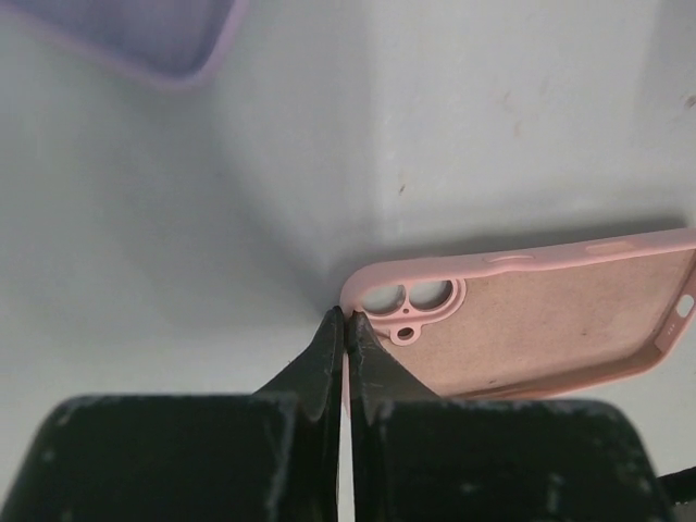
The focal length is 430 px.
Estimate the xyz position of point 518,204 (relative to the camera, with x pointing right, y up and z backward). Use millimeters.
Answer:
(57, 20, -146)

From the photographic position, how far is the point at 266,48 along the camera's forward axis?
0.11 m

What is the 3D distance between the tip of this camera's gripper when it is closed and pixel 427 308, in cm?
3.0

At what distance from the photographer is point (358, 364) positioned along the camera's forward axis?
0.313 ft

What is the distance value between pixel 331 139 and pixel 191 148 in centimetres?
3.8

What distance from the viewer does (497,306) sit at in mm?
159

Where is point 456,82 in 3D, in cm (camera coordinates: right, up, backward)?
(3.0, 5.2, -12.1)

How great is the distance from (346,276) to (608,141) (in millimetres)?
99

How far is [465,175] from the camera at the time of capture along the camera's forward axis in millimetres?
136

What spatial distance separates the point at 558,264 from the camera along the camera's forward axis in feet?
0.49

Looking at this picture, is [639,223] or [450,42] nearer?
[450,42]

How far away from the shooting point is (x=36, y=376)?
13.8 centimetres

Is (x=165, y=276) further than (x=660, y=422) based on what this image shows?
No

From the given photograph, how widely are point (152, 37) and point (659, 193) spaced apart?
173 millimetres

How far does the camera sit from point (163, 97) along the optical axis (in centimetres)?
10.7

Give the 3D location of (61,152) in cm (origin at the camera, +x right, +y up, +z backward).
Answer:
(-7.4, 2.8, -10.8)

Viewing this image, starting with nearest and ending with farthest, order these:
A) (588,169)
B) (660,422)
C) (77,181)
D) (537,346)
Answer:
(77,181) < (588,169) < (537,346) < (660,422)

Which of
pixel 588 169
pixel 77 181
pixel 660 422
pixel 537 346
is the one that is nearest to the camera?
pixel 77 181

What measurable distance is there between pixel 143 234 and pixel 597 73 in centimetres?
14.5

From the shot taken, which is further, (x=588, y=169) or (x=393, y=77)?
(x=588, y=169)

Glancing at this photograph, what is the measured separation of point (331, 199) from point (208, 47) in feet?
0.17

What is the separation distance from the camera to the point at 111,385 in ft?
0.48

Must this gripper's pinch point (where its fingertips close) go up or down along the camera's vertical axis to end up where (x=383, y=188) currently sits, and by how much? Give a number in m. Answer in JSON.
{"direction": "up", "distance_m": 0.041}

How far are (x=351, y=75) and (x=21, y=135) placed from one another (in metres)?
0.08

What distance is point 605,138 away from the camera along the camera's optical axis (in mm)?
140

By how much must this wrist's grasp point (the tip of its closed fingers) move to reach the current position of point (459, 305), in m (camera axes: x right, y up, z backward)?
(0.041, 0.003, -0.003)

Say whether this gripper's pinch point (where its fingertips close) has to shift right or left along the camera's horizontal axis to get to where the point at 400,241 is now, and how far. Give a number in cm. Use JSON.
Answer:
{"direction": "right", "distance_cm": 1.8}
